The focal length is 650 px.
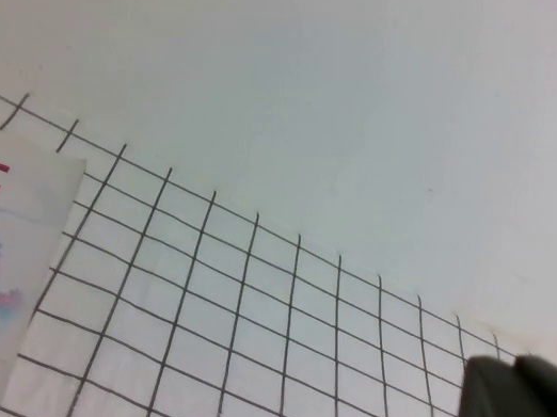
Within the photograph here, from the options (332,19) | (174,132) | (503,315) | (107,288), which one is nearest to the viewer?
(107,288)

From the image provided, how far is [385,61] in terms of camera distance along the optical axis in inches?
21.53

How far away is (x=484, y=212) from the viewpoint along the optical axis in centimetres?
62.5

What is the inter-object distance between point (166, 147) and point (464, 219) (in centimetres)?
29.2

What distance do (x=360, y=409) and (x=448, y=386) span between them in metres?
0.12

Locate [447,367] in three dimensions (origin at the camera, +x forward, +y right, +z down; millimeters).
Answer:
(631, 163, 154)

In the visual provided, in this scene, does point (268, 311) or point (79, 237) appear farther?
point (268, 311)

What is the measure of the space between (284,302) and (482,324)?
261 millimetres

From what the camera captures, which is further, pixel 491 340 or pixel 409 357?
pixel 491 340

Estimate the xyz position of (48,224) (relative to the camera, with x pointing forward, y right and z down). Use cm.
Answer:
(48.4, -17.3, 1.2)

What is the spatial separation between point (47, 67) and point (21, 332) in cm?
26.9

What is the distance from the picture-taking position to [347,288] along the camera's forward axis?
2.081ft

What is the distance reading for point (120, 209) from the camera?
21.44 inches

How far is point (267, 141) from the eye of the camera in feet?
1.96

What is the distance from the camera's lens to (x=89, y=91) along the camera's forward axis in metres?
0.58

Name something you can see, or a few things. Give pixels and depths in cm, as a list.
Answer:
- gridded cloth [265,322]: 54.0 cm

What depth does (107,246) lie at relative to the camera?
507 millimetres

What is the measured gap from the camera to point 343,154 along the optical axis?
0.60m
